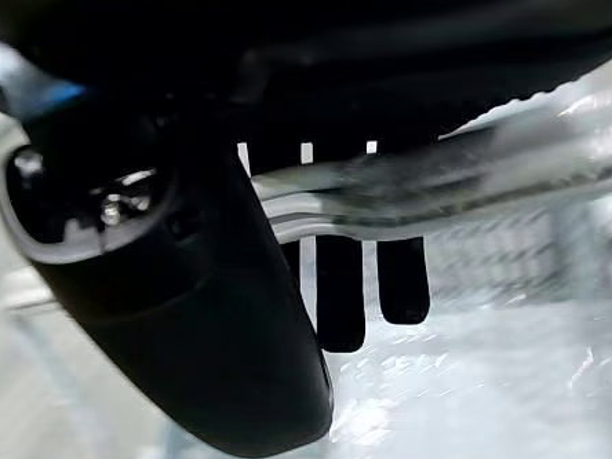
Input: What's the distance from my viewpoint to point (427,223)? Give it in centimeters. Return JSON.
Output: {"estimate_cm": 9.8}
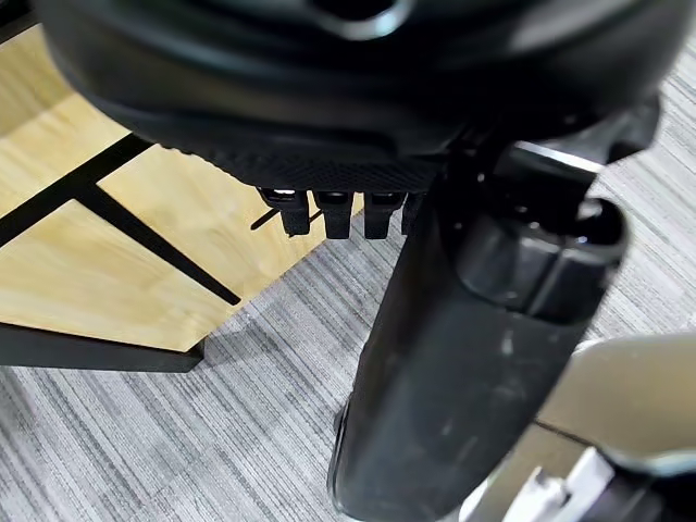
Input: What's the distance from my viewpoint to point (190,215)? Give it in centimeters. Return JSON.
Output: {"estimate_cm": 29.8}
